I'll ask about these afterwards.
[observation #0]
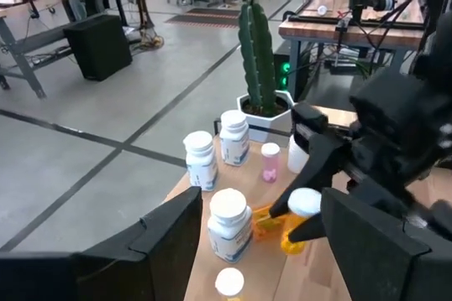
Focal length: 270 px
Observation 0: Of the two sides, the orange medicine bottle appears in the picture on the right.
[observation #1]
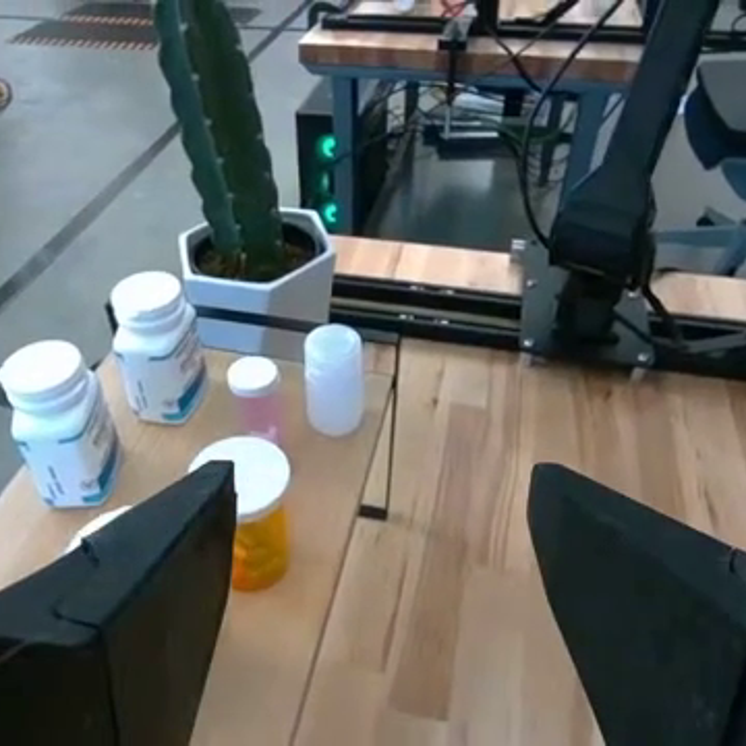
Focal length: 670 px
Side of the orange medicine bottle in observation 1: left.
